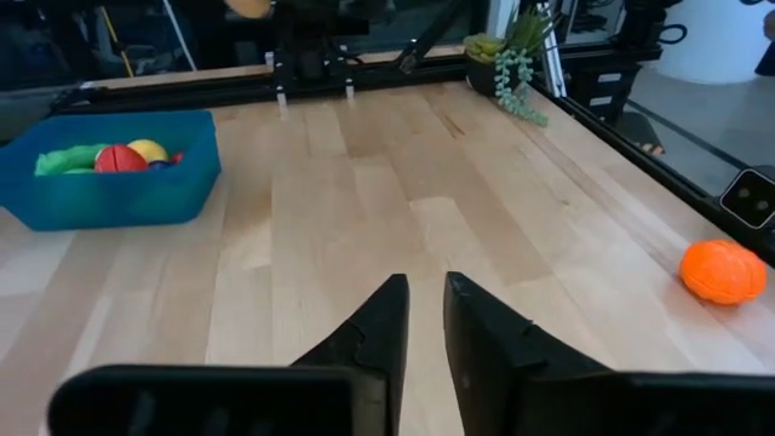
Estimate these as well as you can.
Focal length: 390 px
Suppose the wrist-camera picture is spun 180 degrees. Of the blue tupperware or the orange ribbed toy pumpkin, which ends up closer to the image's top?
1: the orange ribbed toy pumpkin 2: the blue tupperware
1
If this photo were flipped vertically, top to bottom, would the blue tupperware be on the right or left side of the orange ribbed toy pumpkin?
1: left 2: right
1
A person faces the camera. To push the blue tupperware toward the orange ribbed toy pumpkin, which way should they slide it, their left or right?
1: right 2: left
2
